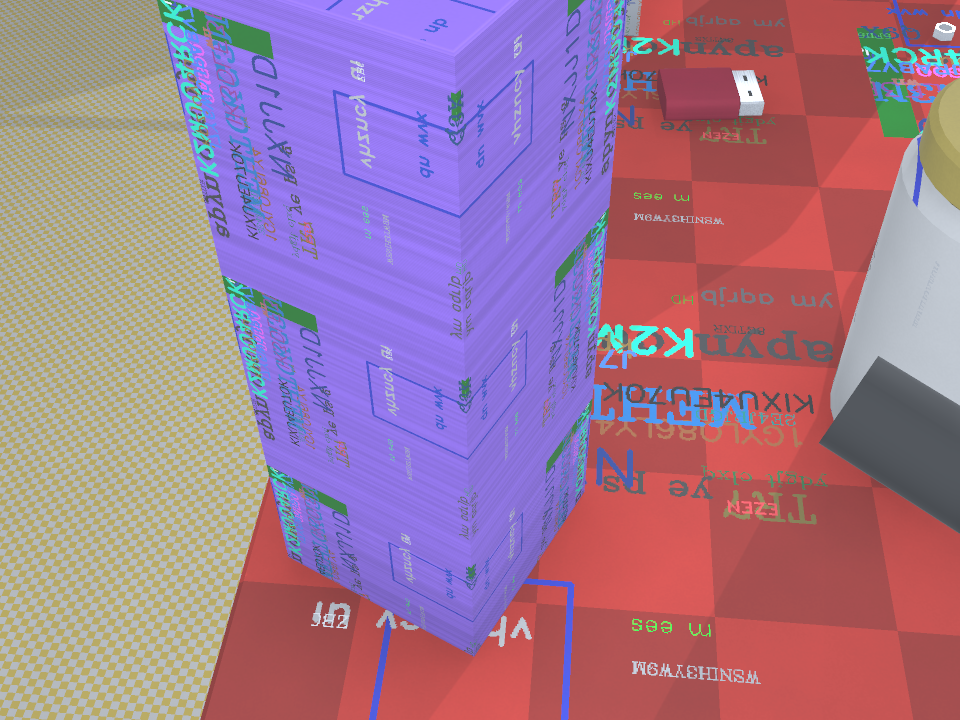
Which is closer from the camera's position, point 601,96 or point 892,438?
point 892,438

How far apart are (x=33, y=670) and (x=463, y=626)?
1.009 m

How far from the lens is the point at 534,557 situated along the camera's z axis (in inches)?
14.31

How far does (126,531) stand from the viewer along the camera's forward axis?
4.327 ft

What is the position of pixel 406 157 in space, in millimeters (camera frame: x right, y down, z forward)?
(-14, -39, 220)

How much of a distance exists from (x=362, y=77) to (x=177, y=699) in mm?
1081

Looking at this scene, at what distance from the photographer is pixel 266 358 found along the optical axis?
0.975 feet

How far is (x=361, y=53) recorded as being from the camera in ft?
0.684

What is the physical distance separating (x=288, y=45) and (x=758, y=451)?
245 mm

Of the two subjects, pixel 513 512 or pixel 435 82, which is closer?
pixel 435 82

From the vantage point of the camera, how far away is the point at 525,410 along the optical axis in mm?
301

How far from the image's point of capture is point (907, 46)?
22.98 inches

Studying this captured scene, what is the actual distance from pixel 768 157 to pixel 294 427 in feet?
0.975

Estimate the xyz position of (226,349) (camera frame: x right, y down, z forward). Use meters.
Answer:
(-0.339, -0.014, 1.522)

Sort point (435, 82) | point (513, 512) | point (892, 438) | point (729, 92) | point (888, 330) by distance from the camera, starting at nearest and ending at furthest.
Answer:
point (435, 82) < point (892, 438) < point (513, 512) < point (888, 330) < point (729, 92)

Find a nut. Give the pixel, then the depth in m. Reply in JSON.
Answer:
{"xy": [944, 31], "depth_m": 0.583}

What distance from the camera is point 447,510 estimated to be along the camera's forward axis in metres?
0.298

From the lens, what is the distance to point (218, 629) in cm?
122.8
